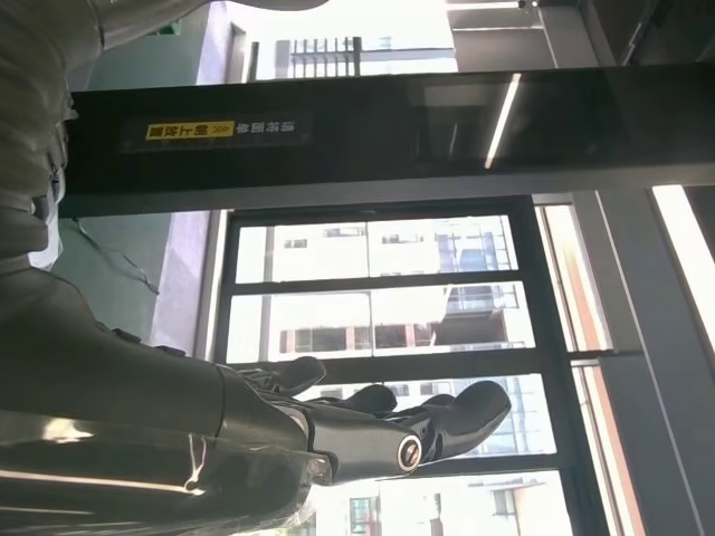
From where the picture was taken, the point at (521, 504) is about 2.19 metres away.
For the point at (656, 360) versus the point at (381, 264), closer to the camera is the point at (656, 360).
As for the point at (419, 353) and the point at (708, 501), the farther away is the point at (419, 353).
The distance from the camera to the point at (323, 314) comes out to 2.76 metres.
